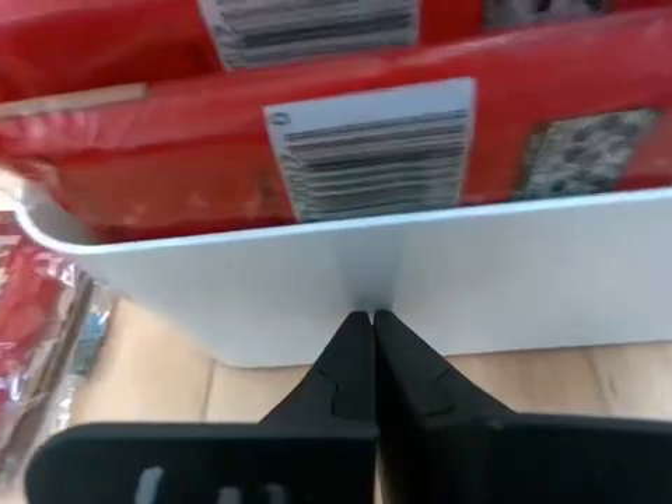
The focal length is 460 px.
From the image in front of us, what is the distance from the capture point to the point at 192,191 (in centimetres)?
8.0

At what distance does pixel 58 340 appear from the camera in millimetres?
157

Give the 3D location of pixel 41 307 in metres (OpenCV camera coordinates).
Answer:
(-0.104, 0.019, 0.156)

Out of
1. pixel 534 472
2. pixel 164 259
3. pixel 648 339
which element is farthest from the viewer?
pixel 648 339

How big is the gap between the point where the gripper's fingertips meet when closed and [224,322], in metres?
0.04

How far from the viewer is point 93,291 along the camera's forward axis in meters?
0.17

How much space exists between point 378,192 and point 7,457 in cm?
14.0

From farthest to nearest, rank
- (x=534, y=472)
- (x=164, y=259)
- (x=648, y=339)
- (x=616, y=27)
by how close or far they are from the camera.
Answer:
(x=648, y=339) → (x=164, y=259) → (x=616, y=27) → (x=534, y=472)

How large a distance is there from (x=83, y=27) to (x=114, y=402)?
0.402 ft

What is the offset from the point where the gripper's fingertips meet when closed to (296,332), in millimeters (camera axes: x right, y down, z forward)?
(-17, 1, 11)

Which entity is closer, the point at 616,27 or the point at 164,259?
the point at 616,27

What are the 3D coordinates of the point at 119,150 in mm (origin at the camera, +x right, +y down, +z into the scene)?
(-35, -16, 72)

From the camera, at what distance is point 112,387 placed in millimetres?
154

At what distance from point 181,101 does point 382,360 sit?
55 mm

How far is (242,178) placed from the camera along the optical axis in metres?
0.08

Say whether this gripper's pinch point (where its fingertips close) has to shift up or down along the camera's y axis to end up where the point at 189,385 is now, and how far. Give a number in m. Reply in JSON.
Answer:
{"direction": "down", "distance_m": 0.025}

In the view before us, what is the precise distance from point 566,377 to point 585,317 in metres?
0.03

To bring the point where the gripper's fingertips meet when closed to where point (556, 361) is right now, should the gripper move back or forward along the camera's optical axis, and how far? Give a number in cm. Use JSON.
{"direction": "forward", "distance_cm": 3.2}

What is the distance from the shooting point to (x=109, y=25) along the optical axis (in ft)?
0.23

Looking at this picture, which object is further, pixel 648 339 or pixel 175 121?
pixel 648 339

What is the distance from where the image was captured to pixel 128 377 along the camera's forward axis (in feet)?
0.51

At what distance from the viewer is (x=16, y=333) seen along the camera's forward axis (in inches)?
5.87

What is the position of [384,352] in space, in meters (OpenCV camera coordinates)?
(0.009, 0.018, 0.083)

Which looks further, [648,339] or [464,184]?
[648,339]

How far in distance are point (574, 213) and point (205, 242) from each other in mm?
62

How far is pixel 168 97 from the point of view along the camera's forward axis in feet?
0.22

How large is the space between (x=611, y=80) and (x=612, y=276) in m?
0.05
